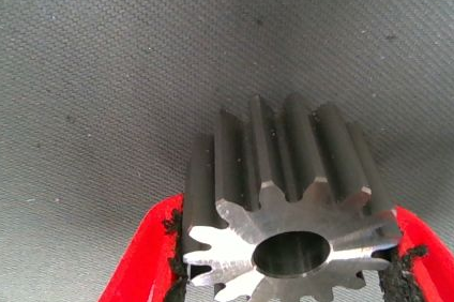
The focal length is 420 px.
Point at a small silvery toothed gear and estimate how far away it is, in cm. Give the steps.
Position in the image: (288, 219)
Edges: (184, 207), (387, 195)
Size in pixels = sqrt((387 - 184)^2 + (207 - 195)^2) = 203 px
Real size ≈ 3.6 cm
Distance = focal length * real size / size in pixels = 420 * 3.6 / 203 = 7.4 cm
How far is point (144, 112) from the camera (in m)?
0.086
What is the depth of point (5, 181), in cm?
9.6
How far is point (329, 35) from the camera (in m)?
0.078
